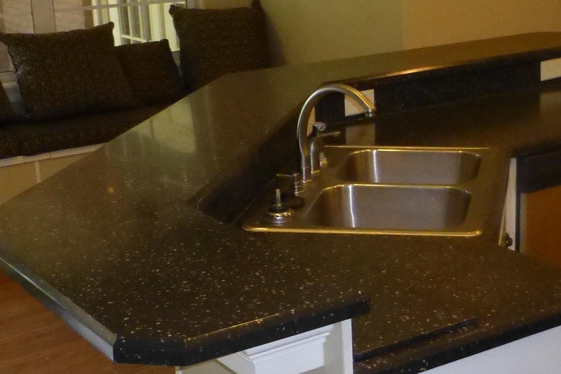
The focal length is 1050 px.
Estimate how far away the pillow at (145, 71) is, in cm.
584.1
